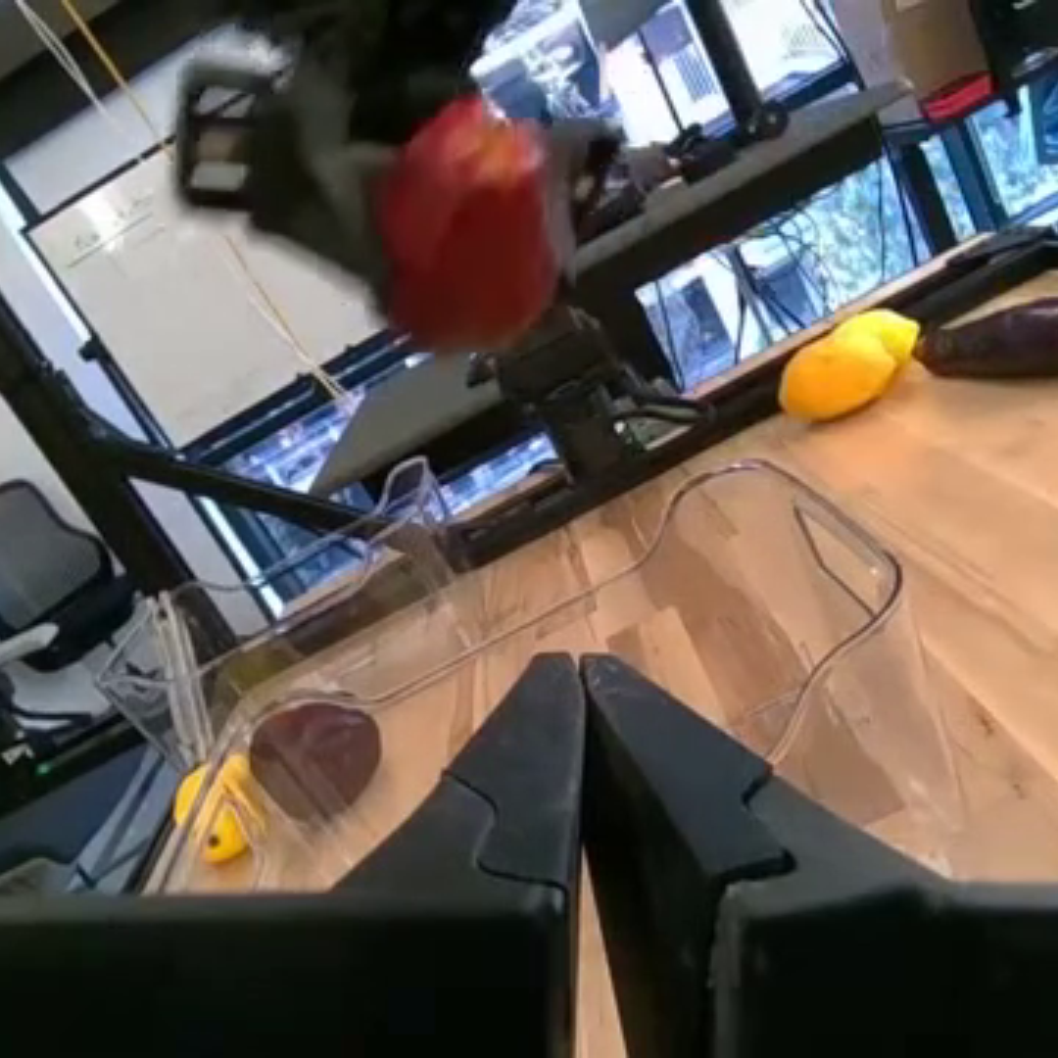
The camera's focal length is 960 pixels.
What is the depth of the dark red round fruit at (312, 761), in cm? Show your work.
Real size ≈ 7.0 cm
Opposite edges: (251, 761), (377, 761)
Size in the image = 377 - 251 = 126 px
Distance from the camera = focal length · real size / size in the image = 960 · 7.0 / 126 = 53.3 cm
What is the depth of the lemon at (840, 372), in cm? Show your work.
Real size ≈ 7.5 cm
Opposite edges: (783, 401), (886, 350)
Size in the image = √((886 - 783)² + (401 - 350)²) = 115 px
Distance from the camera = focal length · real size / size in the image = 960 · 7.5 / 115 = 62.6 cm
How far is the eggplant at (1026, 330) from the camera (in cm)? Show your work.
Real size ≈ 4.6 cm
Opposite edges: (1024, 302), (1030, 378)
Size in the image = √((1030 - 1024)² + (378 - 302)²) = 76 px
Distance from the camera = focal length · real size / size in the image = 960 · 4.6 / 76 = 58.1 cm
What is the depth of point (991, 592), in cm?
41.0
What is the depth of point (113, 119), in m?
3.387
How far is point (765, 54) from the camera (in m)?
1.362
